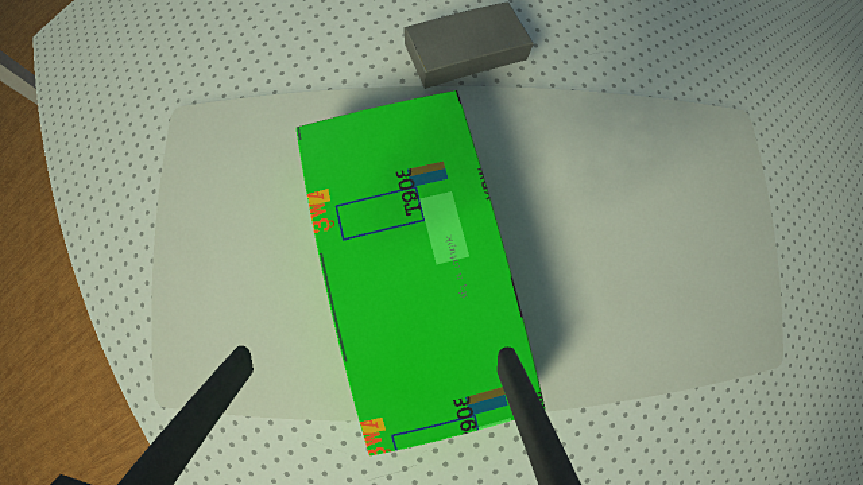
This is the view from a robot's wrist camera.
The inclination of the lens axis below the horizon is 80 degrees.
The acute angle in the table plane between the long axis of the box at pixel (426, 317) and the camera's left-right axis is 76 degrees.
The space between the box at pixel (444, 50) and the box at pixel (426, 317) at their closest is 0.024 meters.
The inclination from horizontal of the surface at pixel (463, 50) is 0 degrees.
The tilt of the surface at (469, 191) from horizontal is 0 degrees.
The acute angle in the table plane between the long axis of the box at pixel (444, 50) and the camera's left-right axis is 21 degrees.
